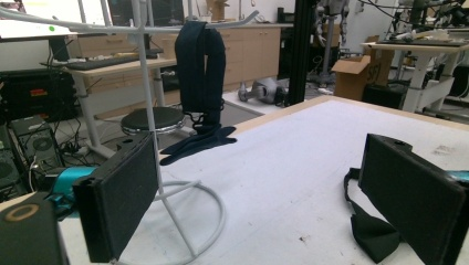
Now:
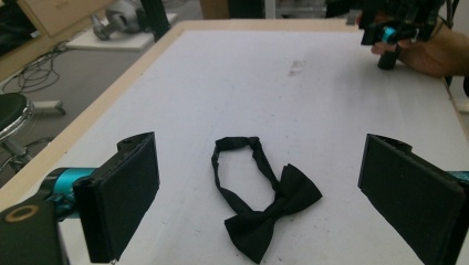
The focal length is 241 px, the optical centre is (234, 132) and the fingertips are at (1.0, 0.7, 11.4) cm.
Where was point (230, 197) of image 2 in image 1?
[357, 208]
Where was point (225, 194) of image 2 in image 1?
[353, 204]
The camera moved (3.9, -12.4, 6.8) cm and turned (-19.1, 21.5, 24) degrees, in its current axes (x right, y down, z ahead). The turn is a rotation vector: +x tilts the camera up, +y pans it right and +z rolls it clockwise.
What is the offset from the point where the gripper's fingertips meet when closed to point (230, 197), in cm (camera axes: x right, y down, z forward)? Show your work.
In image 1: (357, 208)
Lens distortion: small
Corrected for the turn = (357, 208) rotated by (19.1, -21.5, -24) degrees = (259, 92)
Shift in y = 92 - 197 = -105 px
Pixels from centre = 92 - 132 = -40 px
Depth = (focal length * move down - pixels from centre * move ahead) / shift = (241 * (-12.4) - (-40) * 6.8) / (-105) = (-2988.4 - (-272)) / (-105) = -2716.4 / (-105) = 25.9 cm
Right of the camera = (x - centre x) * depth / focal length = (230 - 234) * 25.9 / 241 = -0.4 cm
Down from the camera = (y - centre y) * depth / focal length = (197 - 132) * 25.9 / 241 = 7.0 cm
Offset = (right, down, depth) - fingertips = (-0.4, 7.0, 25.9) - (1.0, 0.7, 11.4) = (-1.4, 6.3, 14.5) cm
Between the fingers? no
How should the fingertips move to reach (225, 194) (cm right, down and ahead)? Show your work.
In image 1: (353, 204)
Lens distortion: small
Corrected for the turn = (353, 204) rotated by (19.1, -21.5, -24) degrees = (255, 90)
Shift in y = 90 - 194 = -104 px
Pixels from centre = 90 - 132 = -42 px
Depth = (focal length * move down - pixels from centre * move ahead) / shift = (241 * (-12.4) - (-42) * 6.8) / (-104) = (-2988.4 - (-285.6)) / (-104) = -2702.8 / (-104) = 26.0 cm
Right of the camera ~ -1.1 cm
Down from the camera ~ 6.8 cm
Offset = (right, down, depth) - fingertips = (-1.1, 6.8, 26.0) - (1.0, 0.7, 11.4) = (-2.1, 6.1, 14.6) cm
Between the fingers? no
